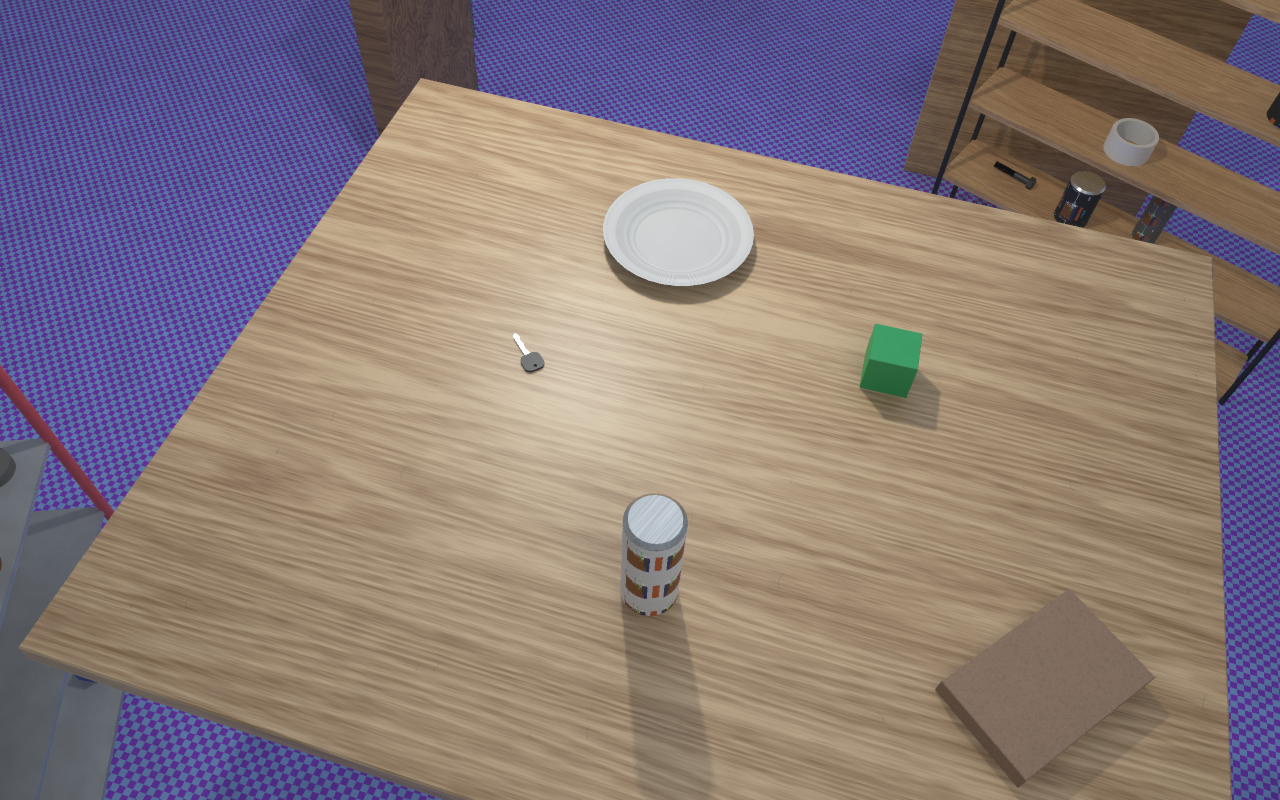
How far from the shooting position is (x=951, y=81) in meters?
2.429

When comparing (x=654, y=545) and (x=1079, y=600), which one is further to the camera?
(x=1079, y=600)

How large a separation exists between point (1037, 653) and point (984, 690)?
0.063 metres

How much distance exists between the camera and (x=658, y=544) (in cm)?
81.1

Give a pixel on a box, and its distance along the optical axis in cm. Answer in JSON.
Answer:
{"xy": [1043, 686], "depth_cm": 86.8}

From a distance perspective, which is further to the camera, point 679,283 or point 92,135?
point 92,135

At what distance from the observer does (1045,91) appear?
2.213 m

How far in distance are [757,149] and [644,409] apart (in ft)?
5.945

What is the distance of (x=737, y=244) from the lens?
1.177 m

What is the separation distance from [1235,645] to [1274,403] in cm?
63.6

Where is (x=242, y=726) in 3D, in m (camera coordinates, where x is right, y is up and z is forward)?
(-0.335, -0.275, 0.858)

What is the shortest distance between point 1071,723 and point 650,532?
0.389 metres

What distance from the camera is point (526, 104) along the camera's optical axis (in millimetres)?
1332

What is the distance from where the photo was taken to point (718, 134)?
273.5 cm

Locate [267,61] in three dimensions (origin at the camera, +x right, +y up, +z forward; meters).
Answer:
(-1.046, 0.950, 2.859)

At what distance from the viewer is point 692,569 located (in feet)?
3.104

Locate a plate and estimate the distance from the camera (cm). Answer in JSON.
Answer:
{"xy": [678, 232], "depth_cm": 119.8}

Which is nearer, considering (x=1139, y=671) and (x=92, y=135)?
(x=1139, y=671)

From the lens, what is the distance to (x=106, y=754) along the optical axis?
172.8cm
